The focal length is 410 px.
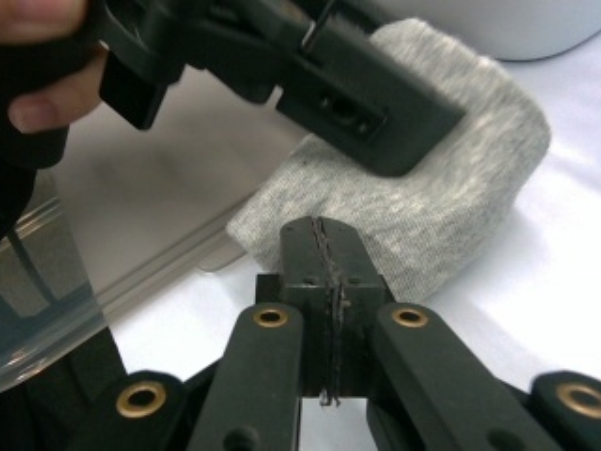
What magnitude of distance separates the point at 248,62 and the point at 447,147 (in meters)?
0.052

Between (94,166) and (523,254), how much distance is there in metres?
0.176

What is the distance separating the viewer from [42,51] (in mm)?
101

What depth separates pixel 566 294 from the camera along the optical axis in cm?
11.1

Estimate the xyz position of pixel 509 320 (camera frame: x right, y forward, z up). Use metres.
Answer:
(0.055, 0.110, -0.025)

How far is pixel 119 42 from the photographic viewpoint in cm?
7.5

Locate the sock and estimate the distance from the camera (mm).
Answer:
(455, 177), 101 mm

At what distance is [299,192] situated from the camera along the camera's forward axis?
109mm

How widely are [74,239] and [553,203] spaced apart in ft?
0.556

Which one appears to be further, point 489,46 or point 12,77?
point 489,46

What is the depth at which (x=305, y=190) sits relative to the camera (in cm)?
10.9

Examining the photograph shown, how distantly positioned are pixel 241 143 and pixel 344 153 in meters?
0.080

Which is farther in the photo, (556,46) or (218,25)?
(556,46)

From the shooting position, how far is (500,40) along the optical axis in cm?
16.4

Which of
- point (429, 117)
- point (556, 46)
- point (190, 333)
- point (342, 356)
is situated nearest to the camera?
point (342, 356)

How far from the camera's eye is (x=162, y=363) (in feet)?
0.396

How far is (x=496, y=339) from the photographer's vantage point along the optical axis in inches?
4.22

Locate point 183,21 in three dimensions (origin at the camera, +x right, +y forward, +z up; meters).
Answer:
(-0.021, 0.072, 0.037)
